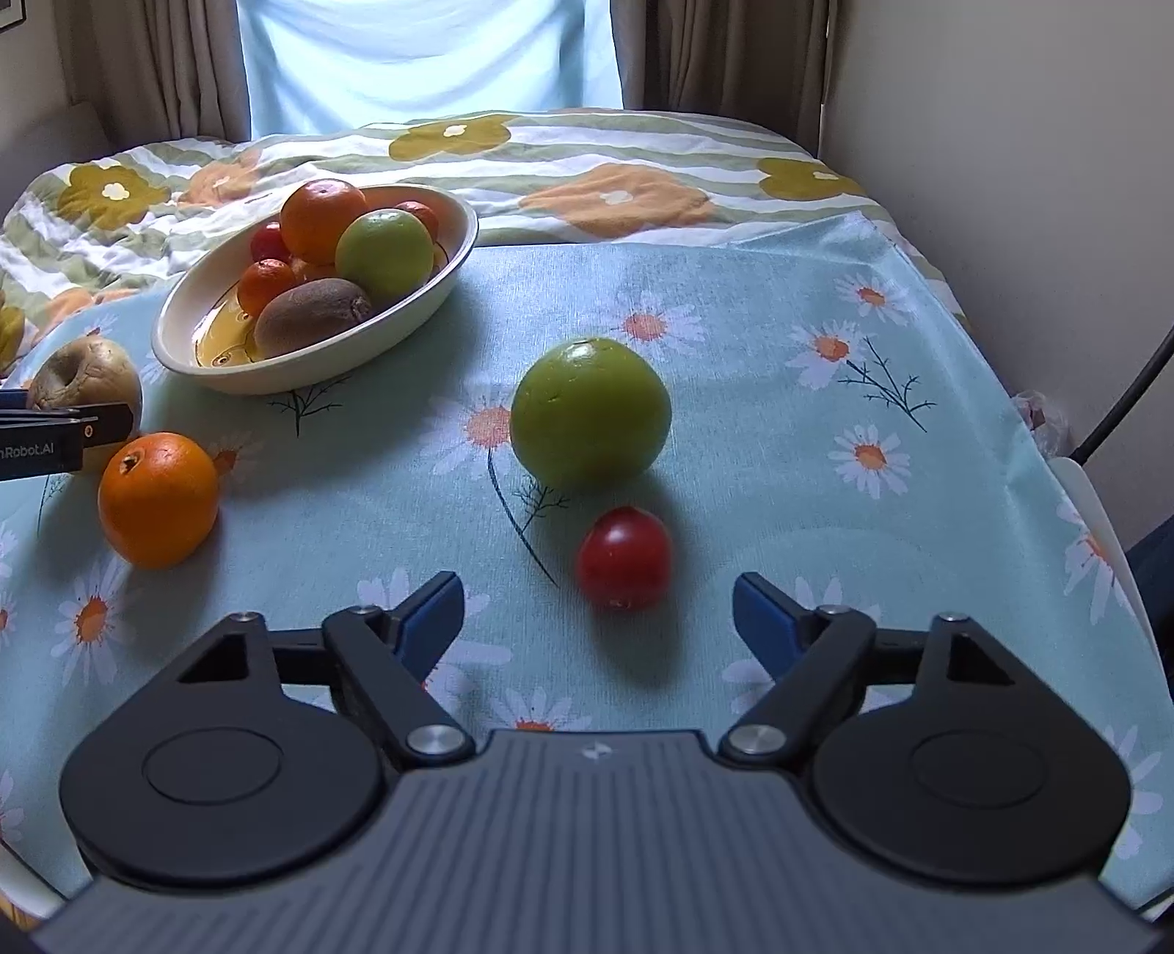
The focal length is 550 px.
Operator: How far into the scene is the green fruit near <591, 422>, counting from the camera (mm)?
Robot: 174 mm.
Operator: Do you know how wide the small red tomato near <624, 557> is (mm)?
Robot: 29 mm.
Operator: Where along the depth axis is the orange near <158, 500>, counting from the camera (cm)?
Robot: 15.4 cm.
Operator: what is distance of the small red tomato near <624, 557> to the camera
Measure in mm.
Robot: 162 mm.
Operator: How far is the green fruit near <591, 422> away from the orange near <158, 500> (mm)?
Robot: 163 mm.
